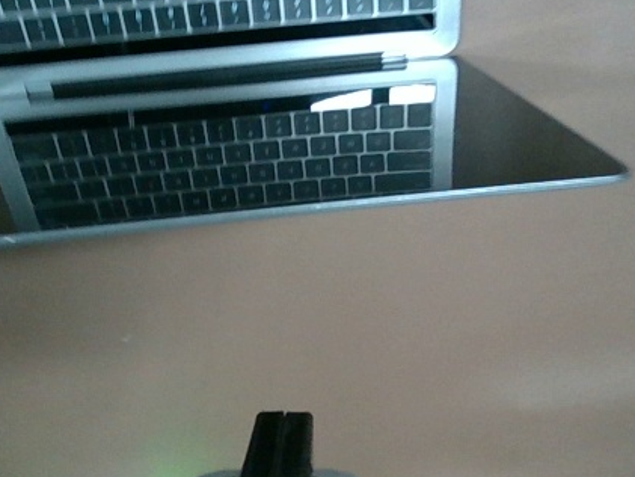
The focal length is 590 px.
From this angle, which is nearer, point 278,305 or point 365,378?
point 278,305

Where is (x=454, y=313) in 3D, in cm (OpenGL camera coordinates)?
(11.4, -6.2, -48.5)

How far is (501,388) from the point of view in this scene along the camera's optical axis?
53.6cm

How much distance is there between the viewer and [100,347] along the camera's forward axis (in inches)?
18.32

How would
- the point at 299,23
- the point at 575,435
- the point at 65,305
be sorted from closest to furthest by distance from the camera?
the point at 299,23
the point at 65,305
the point at 575,435

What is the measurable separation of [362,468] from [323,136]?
39.4cm

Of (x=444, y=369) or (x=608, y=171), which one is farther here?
(x=444, y=369)

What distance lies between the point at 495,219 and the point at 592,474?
0.351 metres

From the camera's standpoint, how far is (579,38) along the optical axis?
0.377 metres

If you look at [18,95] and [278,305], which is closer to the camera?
[18,95]

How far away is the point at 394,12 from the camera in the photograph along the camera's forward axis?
1.159 ft

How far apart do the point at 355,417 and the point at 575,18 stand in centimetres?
36.9

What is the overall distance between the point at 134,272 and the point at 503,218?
27.9 cm

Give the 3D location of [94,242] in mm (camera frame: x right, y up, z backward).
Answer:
(-159, -2, -417)

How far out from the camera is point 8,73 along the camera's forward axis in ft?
1.142

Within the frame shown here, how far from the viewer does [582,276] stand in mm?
479

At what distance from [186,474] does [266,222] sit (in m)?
0.276

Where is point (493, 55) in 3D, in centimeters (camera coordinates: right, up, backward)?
(11.5, 12.0, -37.8)

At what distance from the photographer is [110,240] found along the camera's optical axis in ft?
1.371

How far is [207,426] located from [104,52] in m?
0.328

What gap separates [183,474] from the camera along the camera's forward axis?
0.548m

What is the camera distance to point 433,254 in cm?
45.3

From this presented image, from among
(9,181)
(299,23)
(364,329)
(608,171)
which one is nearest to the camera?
(608,171)
